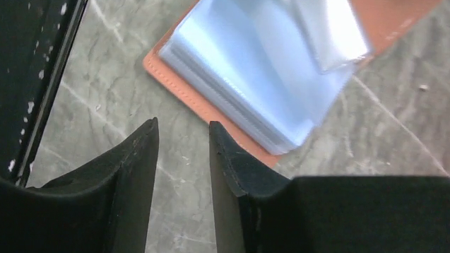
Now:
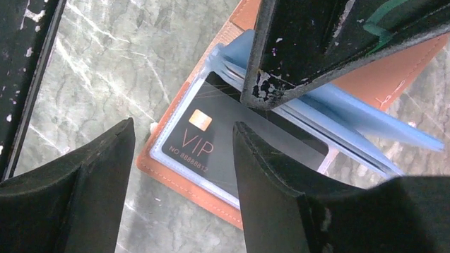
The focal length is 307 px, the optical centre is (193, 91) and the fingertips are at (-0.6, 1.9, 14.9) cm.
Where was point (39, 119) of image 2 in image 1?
[72, 76]
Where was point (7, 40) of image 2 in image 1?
out of view
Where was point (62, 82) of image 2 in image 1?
[95, 39]
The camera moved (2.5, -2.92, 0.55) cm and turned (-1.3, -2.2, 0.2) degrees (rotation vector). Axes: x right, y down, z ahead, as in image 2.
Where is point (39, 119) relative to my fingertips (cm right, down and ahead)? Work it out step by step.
Match in image 1: (72, 76)
Lens distortion: small
With the camera's turn undone = (72, 76) rotated by (1.3, 2.2, -0.2) degrees = (85, 70)
Parallax in y = 70 - 119 = -49 px
Pixels from centre = 70 - 91 = -21 px
Depth = (focal length · move down - pixels from centre · move ahead) / parallax = (307 · (-2.92) - (-21) · 0.55) / (-49) = (-896.44 - (-11.55)) / (-49) = -884.89 / (-49) = 18.1 cm
Right of the camera = (x - centre x) · depth / focal length = (39 - 193) · 18.1 / 307 = -9.1 cm
Down from the camera = (y - centre y) · depth / focal length = (119 - 91) · 18.1 / 307 = 1.7 cm
From the fingertips = (right, down, depth) - fingertips = (-9.1, 1.7, 18.1) - (-0.6, 1.9, 14.9) = (-8.5, -0.2, 3.2) cm
Between the fingers? no
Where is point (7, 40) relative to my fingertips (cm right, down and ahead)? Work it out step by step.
Match in image 1: out of view, so can't triangulate
Depth ≈ 17.2 cm
Right of the camera = (x - centre x) · depth / focal length = (7 - 193) · 17.2 / 307 = -10.4 cm
Down from the camera = (y - centre y) · depth / focal length = (40 - 91) · 17.2 / 307 = -2.9 cm
From the fingertips = (right, down, depth) - fingertips = (-10.4, -2.9, 17.2) - (-0.6, 1.9, 14.9) = (-9.8, -4.8, 2.3) cm
Between the fingers? no
